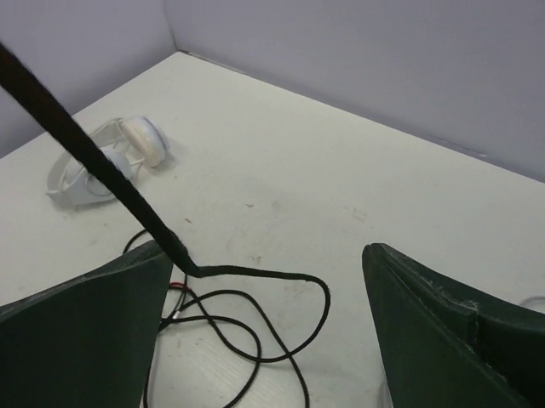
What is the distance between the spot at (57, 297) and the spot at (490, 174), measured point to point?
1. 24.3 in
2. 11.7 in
1. 24.3 in
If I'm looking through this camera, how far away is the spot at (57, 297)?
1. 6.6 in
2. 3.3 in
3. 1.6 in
2. 3.3 in
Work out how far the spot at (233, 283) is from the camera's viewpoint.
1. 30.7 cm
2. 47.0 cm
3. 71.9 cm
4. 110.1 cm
2. 47.0 cm
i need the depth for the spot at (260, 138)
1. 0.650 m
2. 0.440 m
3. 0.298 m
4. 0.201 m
1. 0.650 m
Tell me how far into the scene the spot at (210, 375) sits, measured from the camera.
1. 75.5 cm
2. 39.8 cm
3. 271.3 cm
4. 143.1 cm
2. 39.8 cm
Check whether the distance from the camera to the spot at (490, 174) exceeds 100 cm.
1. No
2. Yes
1. No
